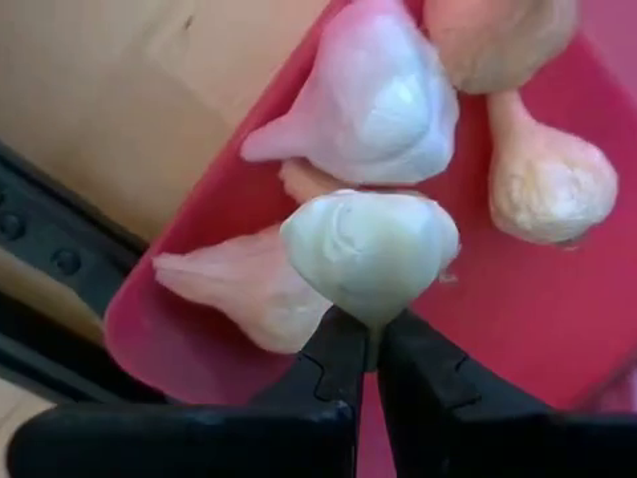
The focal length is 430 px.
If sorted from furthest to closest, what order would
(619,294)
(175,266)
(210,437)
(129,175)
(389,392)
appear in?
(619,294) → (129,175) → (175,266) → (389,392) → (210,437)

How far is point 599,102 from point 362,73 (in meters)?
0.126

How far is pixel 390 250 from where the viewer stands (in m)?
0.085

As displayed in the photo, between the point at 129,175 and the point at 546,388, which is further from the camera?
the point at 546,388

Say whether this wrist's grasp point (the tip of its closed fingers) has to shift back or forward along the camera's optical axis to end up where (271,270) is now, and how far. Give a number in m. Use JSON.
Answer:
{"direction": "forward", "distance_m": 0.034}

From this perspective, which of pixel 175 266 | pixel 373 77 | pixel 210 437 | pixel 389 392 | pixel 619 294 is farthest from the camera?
pixel 619 294

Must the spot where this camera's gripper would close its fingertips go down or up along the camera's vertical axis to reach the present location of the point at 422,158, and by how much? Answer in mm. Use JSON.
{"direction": "up", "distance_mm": 44}

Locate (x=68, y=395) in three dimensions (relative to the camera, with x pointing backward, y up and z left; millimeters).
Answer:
(-184, -68, 109)

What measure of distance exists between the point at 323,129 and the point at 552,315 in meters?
0.173

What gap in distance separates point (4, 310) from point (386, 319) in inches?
6.61

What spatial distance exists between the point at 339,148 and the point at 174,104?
0.073 metres

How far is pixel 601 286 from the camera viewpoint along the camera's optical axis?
0.223 metres

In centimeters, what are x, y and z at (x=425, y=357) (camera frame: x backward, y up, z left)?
(-7.2, -2.0, -1.8)

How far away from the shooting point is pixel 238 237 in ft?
0.527

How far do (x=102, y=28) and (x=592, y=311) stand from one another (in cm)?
26.1

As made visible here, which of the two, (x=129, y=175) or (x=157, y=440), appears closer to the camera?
(x=157, y=440)

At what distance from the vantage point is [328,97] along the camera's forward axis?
12.2 centimetres

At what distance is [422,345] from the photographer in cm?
7.7

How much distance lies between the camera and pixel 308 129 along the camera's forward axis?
0.129m

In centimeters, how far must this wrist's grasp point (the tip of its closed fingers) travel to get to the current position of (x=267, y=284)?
4.3

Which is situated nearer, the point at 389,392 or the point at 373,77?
the point at 389,392

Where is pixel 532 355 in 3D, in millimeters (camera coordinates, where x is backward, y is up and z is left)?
(-235, -64, -118)

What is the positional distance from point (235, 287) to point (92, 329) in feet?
0.313

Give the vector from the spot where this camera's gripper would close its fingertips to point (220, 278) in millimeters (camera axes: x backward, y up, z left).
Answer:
(-32, 7, 41)

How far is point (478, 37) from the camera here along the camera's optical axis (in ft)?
0.417

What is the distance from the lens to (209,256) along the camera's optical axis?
14.2 centimetres

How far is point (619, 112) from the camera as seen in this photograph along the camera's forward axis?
0.186 m
